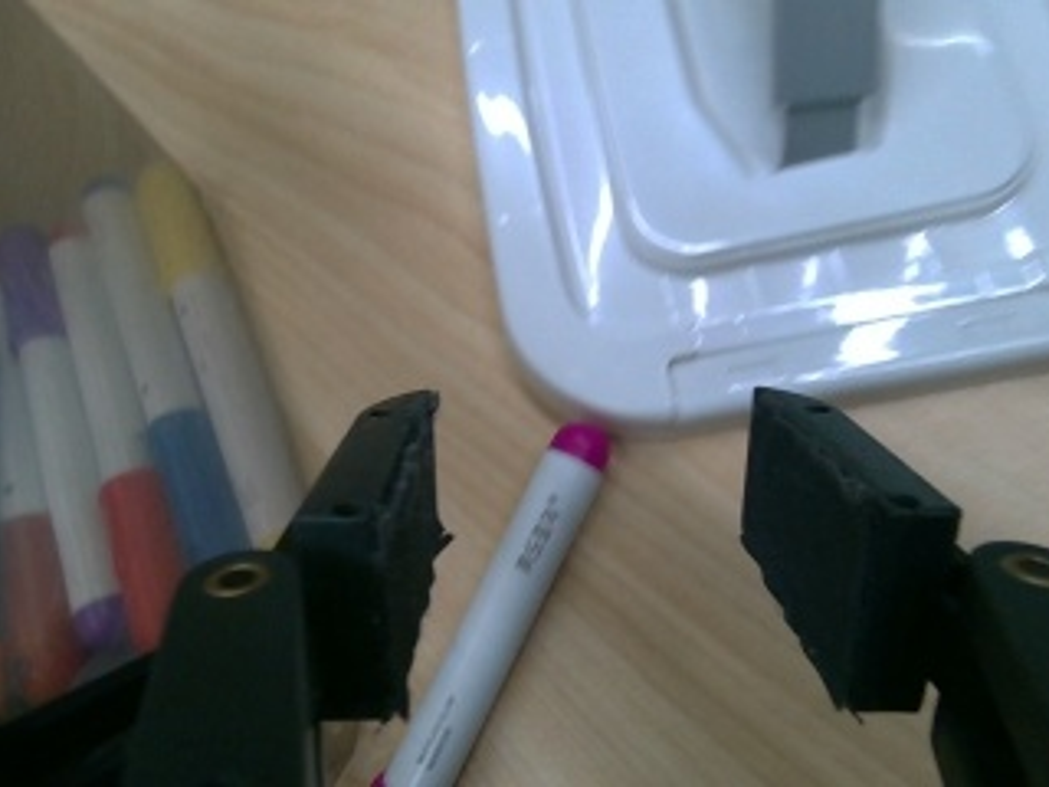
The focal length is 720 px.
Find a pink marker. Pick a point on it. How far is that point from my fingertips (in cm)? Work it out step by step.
Where the fingertips would meet: pixel (589, 435), depth: about 11.2 cm
Pink marker: pixel (565, 483), depth: about 16.3 cm
Forward = object depth - fingertip depth = 16.3 - 11.2 = 5.1 cm
Right of the fingertips: about -0.1 cm
Down from the fingertips: about 1.4 cm
Total distance = sqrt(forward^2 + right^2 + down^2) = sqrt(5.1^2 + (-0.1)^2 + 1.4^2) = 5.3 cm
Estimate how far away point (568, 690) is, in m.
0.164
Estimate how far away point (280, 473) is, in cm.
17.9
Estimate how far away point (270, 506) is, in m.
0.173
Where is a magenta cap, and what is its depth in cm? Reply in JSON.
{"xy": [578, 437], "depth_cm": 16.8}
